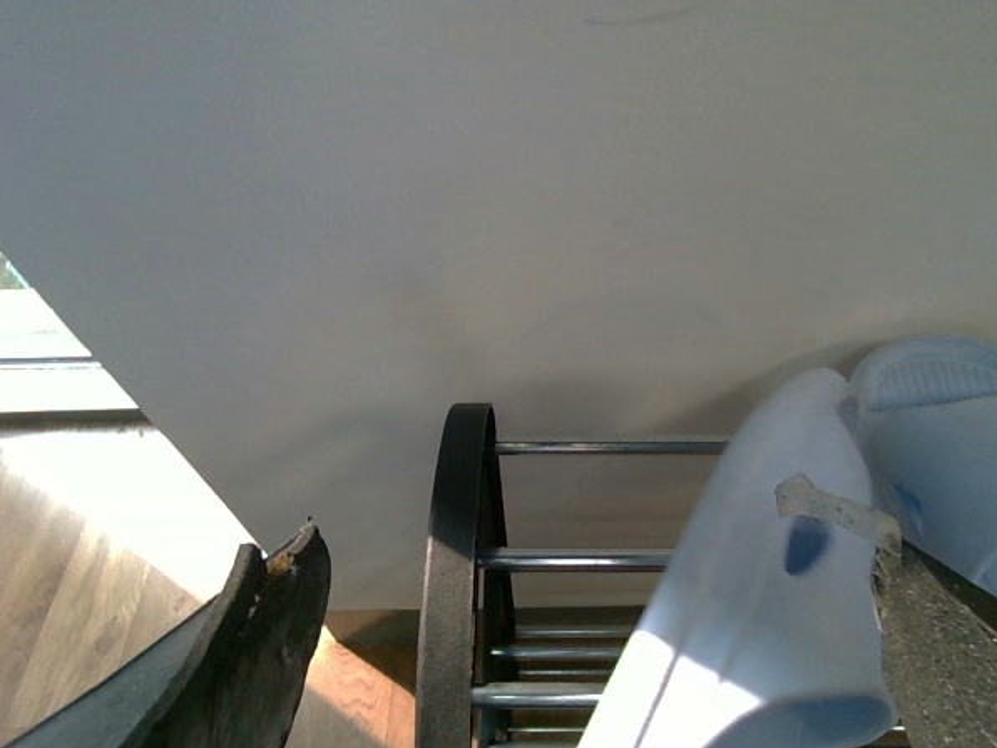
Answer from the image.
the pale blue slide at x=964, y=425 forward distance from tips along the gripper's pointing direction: 6 in
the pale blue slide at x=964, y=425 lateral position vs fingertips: right: 7 in
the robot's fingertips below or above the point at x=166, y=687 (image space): above
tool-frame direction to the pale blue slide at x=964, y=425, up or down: down
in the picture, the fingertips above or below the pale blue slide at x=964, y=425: below
